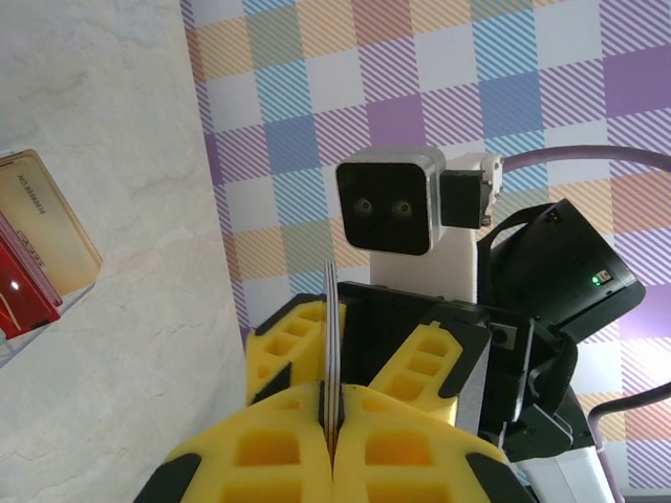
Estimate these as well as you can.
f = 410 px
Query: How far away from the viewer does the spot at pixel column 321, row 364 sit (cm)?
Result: Roughly 14.7cm from the viewpoint.
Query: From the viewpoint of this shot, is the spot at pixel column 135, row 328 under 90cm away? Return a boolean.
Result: true
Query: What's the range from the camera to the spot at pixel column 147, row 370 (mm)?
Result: It's roughly 435mm from the lens.
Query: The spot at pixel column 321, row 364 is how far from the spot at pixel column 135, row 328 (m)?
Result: Estimated: 0.343m.
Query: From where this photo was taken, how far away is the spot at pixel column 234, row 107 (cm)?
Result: Estimated at 70.4cm.
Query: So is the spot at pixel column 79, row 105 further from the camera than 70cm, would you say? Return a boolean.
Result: false
